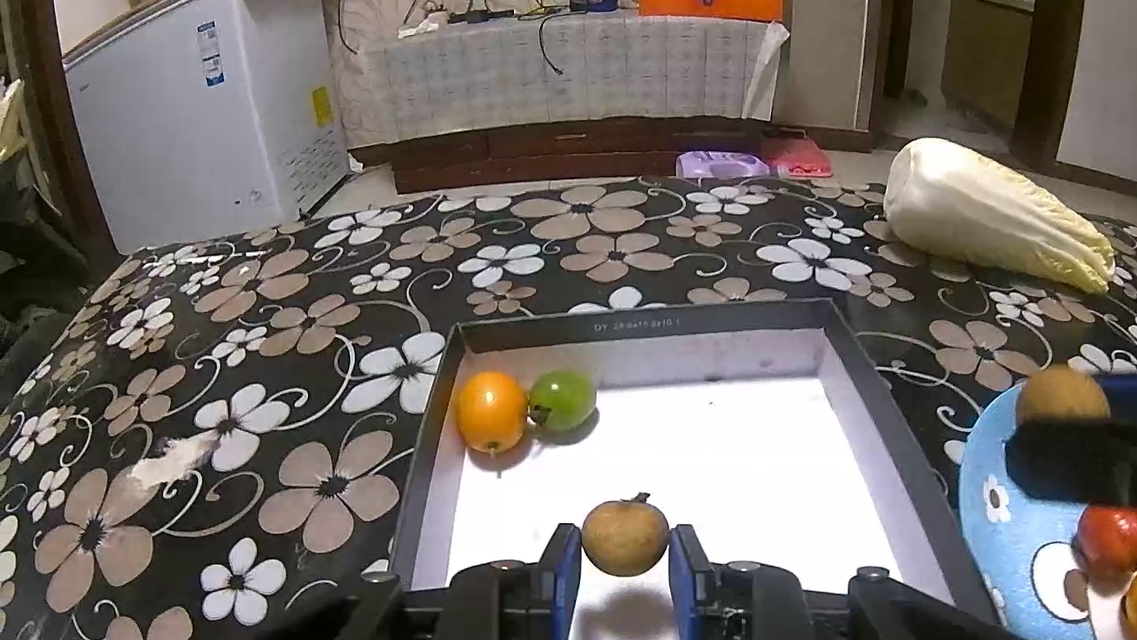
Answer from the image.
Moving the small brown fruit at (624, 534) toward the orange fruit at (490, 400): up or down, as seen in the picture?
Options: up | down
up

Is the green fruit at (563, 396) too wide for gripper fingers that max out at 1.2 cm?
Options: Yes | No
Yes

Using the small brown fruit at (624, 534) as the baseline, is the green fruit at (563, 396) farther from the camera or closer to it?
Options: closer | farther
farther

